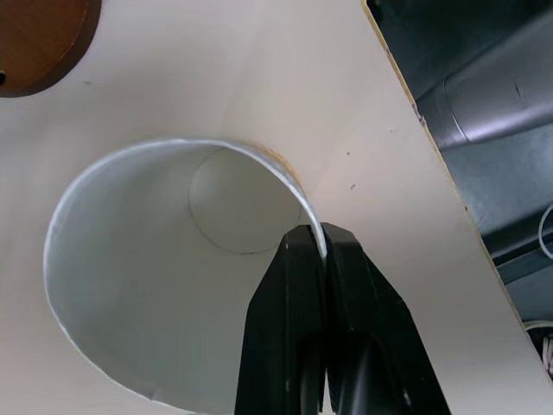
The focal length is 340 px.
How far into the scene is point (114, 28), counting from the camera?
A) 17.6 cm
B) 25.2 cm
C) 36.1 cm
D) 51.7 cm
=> A) 17.6 cm
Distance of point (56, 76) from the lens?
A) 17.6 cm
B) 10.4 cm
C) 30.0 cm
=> A) 17.6 cm
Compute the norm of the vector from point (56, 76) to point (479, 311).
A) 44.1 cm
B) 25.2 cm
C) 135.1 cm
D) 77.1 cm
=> B) 25.2 cm
